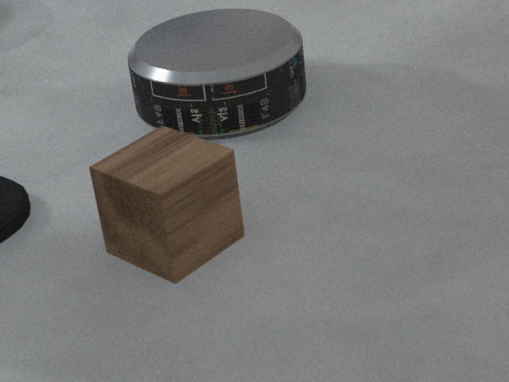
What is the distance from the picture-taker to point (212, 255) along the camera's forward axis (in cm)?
42.3

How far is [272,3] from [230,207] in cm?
26.1

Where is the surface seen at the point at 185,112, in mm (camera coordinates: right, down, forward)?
(-32, -36, 499)

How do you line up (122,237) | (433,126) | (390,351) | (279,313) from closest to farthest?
(390,351) → (279,313) → (122,237) → (433,126)

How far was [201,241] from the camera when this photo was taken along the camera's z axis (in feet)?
1.362

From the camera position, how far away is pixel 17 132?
0.537 m

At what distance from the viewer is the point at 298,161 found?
0.483 m

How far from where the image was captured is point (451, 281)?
1.294ft

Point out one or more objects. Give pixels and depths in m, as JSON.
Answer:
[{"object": "block", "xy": [169, 202], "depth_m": 0.395}]

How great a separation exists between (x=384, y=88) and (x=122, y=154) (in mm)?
168

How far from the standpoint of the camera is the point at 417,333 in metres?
0.371

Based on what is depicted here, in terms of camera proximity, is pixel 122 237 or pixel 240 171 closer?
pixel 122 237

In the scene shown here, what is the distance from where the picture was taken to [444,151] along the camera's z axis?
0.477 m

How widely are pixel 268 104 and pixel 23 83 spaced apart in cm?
15.8

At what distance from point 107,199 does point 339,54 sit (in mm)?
207

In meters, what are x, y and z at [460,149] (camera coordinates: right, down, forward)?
(0.091, -0.018, 0.477)

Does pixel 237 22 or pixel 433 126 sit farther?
pixel 237 22

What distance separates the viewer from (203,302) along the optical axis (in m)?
0.399
